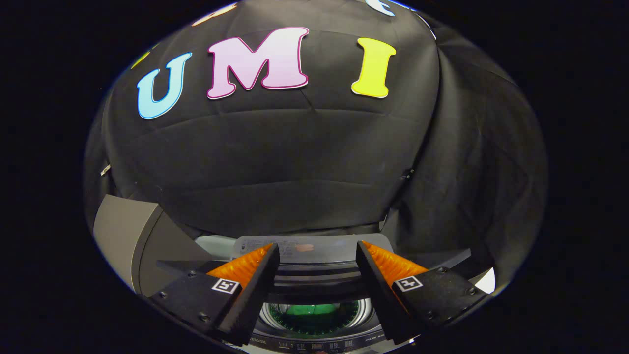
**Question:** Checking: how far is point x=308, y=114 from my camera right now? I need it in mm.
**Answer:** 519 mm

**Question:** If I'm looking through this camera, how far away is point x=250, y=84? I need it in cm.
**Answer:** 40.5 cm

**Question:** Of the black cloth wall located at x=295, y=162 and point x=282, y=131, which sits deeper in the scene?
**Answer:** the black cloth wall located at x=295, y=162

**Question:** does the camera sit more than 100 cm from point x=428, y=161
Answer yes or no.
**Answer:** no

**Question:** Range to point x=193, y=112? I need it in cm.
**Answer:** 40.7 cm

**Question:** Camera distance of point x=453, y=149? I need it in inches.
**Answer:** 19.5 in

